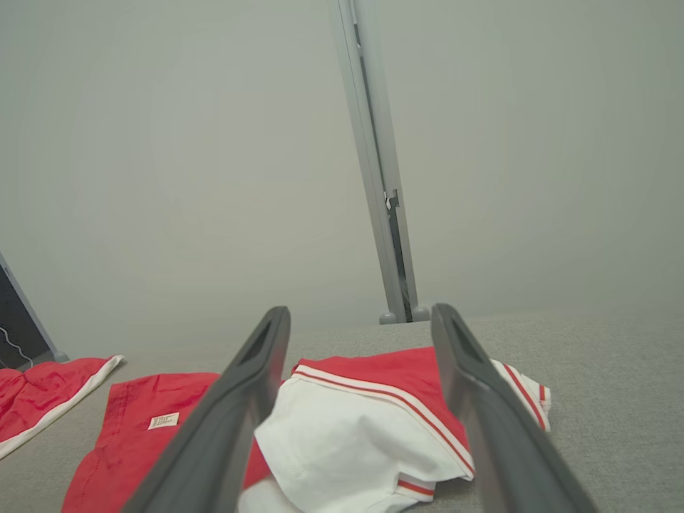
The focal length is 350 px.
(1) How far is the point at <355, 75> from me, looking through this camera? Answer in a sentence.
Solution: From the lens, the point at <355, 75> is about 0.638 m away.
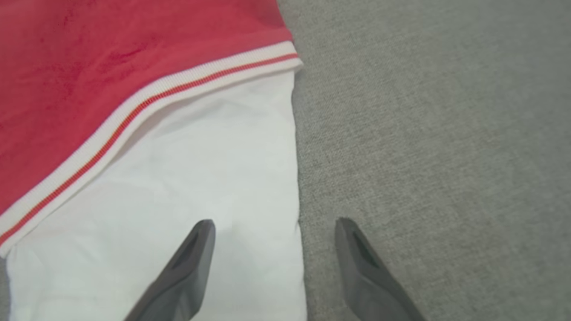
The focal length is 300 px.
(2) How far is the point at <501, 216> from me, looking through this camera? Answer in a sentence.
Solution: From the lens, the point at <501, 216> is about 0.101 m away.
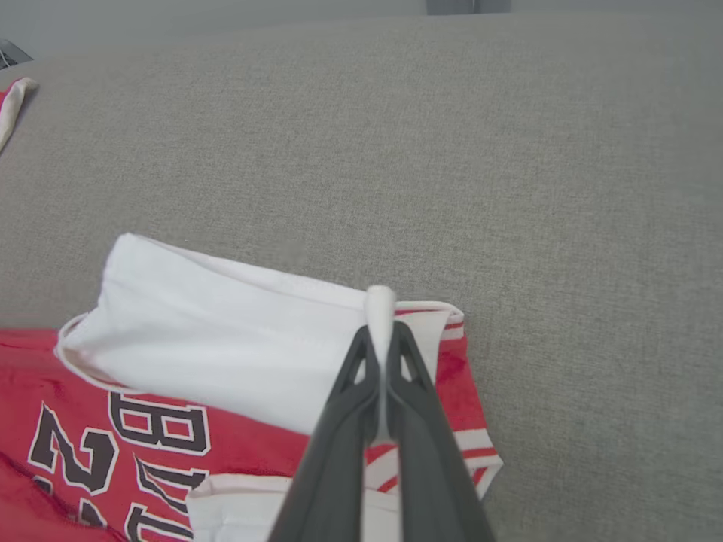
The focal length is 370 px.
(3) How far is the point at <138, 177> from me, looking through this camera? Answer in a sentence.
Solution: From the lens, the point at <138, 177> is about 0.283 m away.
